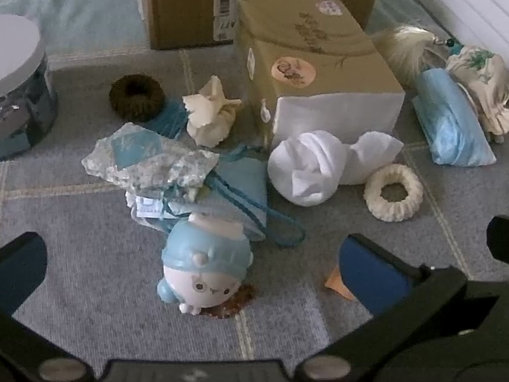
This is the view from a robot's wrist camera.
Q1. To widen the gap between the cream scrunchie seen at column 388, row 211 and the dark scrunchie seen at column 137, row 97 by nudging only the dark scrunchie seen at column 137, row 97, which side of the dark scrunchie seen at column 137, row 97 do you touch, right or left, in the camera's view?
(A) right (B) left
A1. (A) right

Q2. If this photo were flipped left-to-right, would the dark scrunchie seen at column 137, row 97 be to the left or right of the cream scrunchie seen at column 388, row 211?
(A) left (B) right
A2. (B) right

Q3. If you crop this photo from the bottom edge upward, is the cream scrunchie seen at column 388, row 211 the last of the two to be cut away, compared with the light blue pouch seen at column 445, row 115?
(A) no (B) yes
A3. (A) no

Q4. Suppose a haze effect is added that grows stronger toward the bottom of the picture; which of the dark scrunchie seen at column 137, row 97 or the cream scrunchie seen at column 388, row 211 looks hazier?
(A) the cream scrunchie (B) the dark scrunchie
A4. (A) the cream scrunchie

